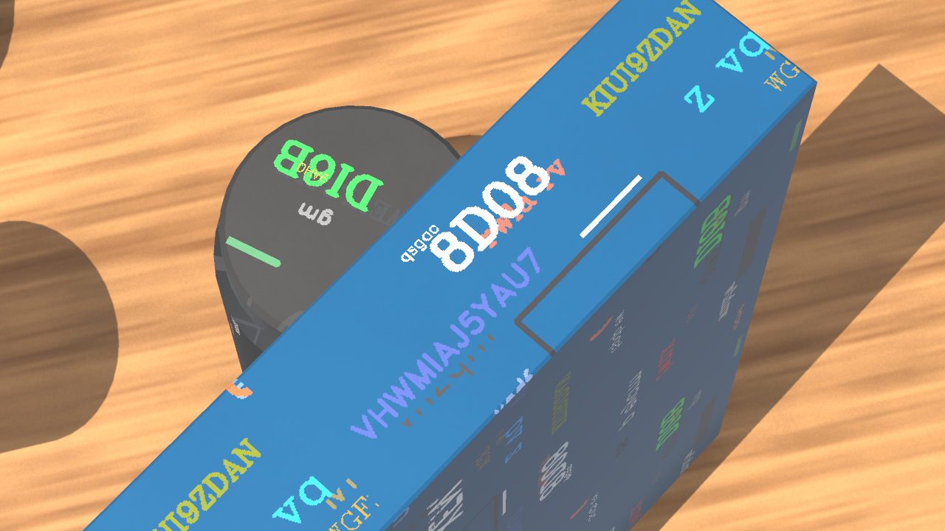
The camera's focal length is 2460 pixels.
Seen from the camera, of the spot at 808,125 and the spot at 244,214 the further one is the spot at 808,125.
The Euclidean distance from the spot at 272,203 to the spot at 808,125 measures nine inches.
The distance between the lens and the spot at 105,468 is thirty-three inches.
